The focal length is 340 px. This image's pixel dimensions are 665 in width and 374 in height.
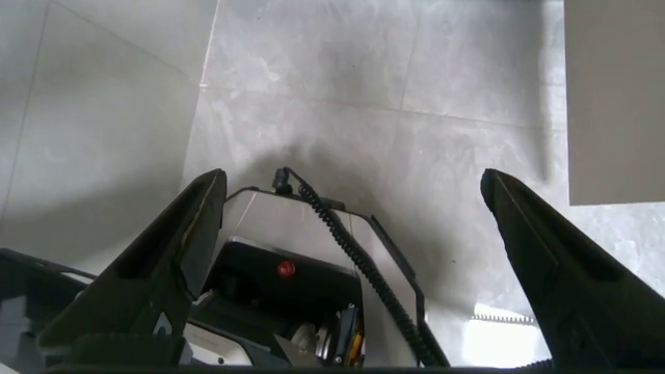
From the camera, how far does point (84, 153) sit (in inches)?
27.20

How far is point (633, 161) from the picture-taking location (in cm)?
38.4

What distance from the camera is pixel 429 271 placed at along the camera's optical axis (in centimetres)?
75.0

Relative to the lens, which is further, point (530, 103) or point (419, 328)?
point (530, 103)

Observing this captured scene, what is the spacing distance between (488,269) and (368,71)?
20.75 inches

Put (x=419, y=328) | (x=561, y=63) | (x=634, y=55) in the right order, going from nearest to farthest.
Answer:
(x=634, y=55) < (x=419, y=328) < (x=561, y=63)

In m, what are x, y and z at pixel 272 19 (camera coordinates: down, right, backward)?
(-0.449, -0.156, -0.909)

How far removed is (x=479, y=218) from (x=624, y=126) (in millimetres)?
354

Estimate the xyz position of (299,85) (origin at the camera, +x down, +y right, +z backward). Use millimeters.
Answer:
(-260, -80, -874)

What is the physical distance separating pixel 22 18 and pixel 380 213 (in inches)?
29.41

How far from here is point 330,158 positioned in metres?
0.83

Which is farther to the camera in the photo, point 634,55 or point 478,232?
point 478,232

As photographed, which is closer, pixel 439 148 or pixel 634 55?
pixel 634 55

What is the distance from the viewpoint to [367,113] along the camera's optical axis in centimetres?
81.6

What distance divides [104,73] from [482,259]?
2.894 feet

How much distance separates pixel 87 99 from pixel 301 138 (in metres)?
0.46

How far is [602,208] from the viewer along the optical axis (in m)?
0.65

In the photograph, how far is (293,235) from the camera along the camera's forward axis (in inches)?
22.47

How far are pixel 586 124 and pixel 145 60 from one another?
34.72 inches

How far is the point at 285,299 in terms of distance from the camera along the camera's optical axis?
22.56 inches

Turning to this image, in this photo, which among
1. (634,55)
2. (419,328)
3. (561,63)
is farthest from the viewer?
(561,63)

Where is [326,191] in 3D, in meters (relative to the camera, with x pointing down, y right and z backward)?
(0.012, -0.010, -0.830)

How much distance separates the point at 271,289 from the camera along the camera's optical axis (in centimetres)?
58.0
